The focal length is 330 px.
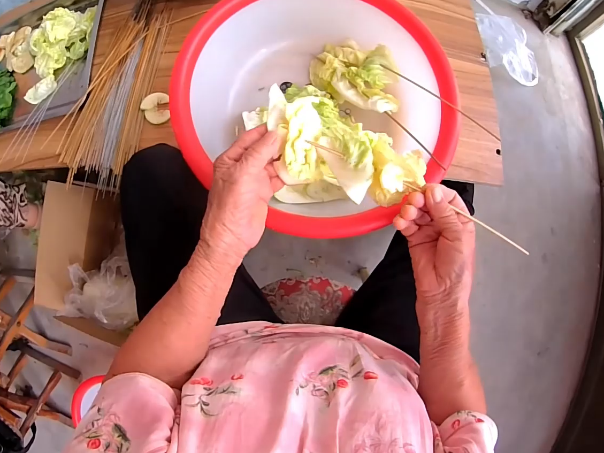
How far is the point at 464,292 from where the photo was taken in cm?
29.5

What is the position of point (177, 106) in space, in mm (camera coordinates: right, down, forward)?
(-150, -152, 371)

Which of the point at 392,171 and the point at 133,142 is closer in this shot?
the point at 392,171

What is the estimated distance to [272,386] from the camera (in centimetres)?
27.1

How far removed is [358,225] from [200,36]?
321 millimetres

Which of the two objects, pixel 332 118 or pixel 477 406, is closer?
pixel 477 406

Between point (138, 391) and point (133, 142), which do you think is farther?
point (133, 142)

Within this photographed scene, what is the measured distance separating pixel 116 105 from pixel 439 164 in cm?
52.0

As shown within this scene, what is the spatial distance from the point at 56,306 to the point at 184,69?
62.3 cm

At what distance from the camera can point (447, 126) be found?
379mm

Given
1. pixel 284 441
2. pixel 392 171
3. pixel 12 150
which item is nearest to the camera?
pixel 284 441

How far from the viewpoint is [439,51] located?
0.374 m

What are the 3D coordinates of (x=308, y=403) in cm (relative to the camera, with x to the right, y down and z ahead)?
(1.2, 15.6, 26.3)

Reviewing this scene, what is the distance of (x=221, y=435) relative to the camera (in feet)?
0.676

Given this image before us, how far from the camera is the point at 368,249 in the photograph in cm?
79.8

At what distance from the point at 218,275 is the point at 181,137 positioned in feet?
0.598

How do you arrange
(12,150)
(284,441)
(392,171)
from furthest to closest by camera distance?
(12,150) → (392,171) → (284,441)

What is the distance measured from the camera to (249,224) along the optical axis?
1.010ft

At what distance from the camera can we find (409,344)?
420mm

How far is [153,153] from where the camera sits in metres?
0.374

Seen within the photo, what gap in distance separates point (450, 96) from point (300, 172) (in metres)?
0.235

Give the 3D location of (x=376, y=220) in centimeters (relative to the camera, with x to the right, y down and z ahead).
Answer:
(9.0, -0.7, 38.7)

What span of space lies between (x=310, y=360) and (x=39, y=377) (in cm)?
107.0
